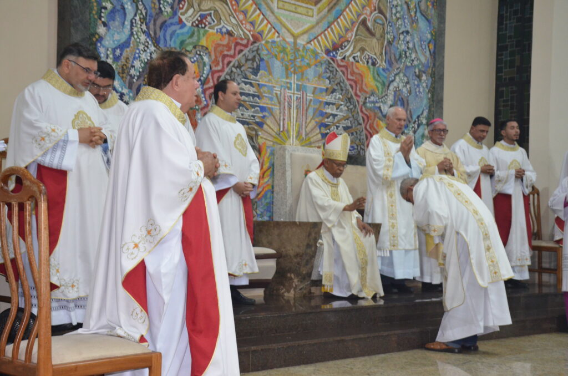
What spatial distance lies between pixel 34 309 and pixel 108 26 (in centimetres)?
313

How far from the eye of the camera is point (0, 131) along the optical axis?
5.73 m

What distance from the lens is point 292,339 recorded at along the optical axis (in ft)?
17.0

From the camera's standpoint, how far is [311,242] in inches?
257

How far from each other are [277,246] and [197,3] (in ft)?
8.73

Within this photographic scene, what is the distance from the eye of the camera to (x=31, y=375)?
7.86 feet

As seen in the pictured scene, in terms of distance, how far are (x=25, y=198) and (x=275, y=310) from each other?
325cm

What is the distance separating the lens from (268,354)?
483 cm

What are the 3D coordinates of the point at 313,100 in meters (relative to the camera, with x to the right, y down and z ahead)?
(0.35, -1.03, 8.17)

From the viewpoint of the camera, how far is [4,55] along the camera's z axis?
19.1 ft

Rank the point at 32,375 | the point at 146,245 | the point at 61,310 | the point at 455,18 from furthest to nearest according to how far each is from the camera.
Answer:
the point at 455,18 > the point at 61,310 > the point at 146,245 > the point at 32,375

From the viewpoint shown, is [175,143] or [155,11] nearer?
[175,143]

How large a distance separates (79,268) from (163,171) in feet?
5.46

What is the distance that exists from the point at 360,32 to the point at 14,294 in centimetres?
675

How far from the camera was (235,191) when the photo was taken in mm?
6023

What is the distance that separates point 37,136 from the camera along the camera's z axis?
4.32m

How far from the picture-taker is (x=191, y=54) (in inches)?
280

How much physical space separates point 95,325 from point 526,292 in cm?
582

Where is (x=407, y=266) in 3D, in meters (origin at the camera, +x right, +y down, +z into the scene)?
(1.32, 0.83, 7.38)

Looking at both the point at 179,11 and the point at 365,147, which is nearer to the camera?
the point at 179,11

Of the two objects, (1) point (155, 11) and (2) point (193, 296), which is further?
(1) point (155, 11)

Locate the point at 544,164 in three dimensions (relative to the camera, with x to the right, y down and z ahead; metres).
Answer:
(3.50, -0.31, 9.31)

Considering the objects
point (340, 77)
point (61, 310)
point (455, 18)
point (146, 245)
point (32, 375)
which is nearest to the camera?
point (32, 375)
